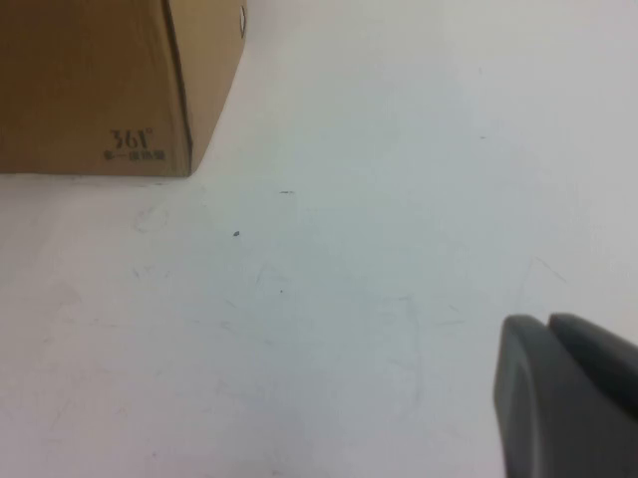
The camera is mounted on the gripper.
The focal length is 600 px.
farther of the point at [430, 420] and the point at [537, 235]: The point at [537, 235]
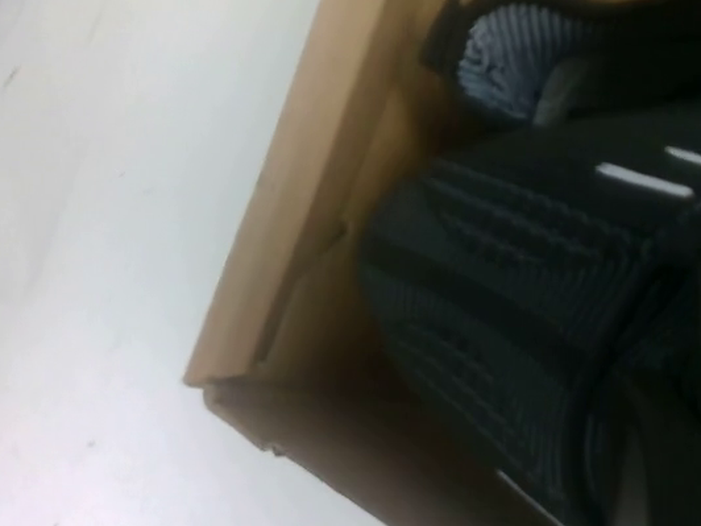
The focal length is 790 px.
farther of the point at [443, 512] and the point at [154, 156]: The point at [154, 156]
